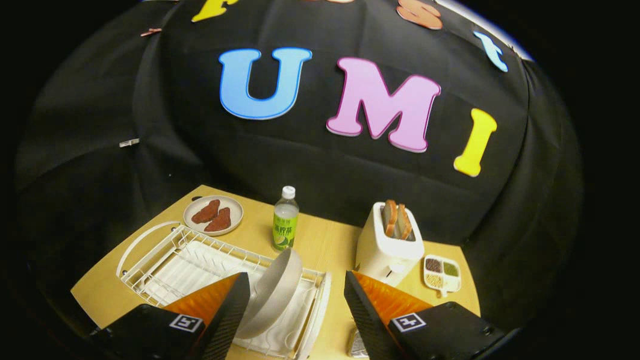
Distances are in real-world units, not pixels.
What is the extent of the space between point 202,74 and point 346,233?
841 millimetres

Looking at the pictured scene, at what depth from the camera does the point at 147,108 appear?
0.56m

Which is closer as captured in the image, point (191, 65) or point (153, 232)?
point (153, 232)

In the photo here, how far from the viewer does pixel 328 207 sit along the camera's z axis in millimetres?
729

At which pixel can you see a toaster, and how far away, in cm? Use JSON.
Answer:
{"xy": [386, 248], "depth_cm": 35.7}

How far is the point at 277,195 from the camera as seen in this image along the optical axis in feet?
2.38

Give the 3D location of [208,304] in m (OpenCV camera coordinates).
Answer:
(-0.062, 0.081, 0.077)

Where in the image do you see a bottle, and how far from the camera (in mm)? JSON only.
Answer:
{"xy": [285, 219], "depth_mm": 422}

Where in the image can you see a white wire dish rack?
[176, 266]

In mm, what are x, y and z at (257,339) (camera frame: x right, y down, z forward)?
(-105, 330, 226)

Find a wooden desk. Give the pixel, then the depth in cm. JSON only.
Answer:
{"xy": [326, 248], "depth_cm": 52.4}

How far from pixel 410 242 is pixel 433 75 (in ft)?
2.01

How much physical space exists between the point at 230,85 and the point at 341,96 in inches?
14.83

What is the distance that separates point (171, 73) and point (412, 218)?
107.6 cm

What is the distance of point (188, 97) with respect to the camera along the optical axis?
584 millimetres

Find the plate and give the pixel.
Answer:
(275,293)

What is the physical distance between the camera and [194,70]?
534 millimetres

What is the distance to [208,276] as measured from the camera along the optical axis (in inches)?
13.38

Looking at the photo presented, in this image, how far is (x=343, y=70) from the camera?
52.5cm

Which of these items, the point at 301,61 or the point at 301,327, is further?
the point at 301,61

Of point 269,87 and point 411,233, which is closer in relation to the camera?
point 411,233

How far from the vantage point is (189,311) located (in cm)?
6.5
